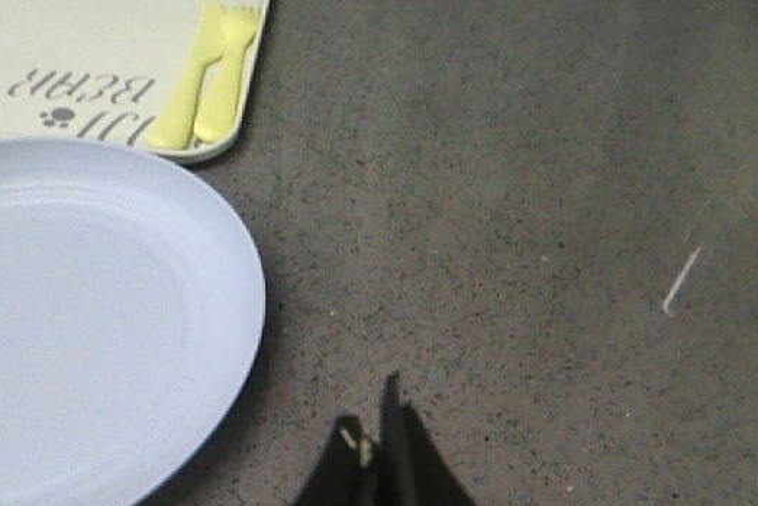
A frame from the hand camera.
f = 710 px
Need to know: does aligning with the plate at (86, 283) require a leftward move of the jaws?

yes

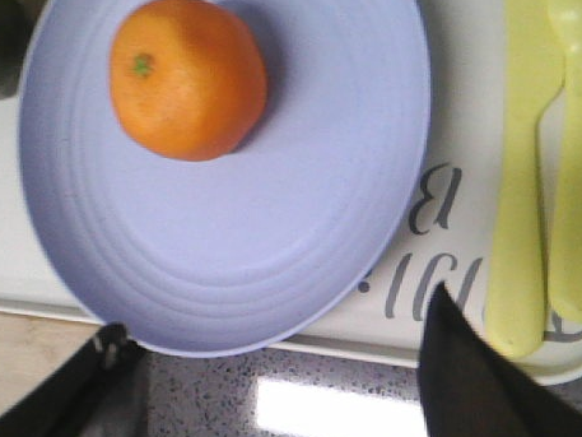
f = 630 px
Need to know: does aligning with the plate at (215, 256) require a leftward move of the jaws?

yes

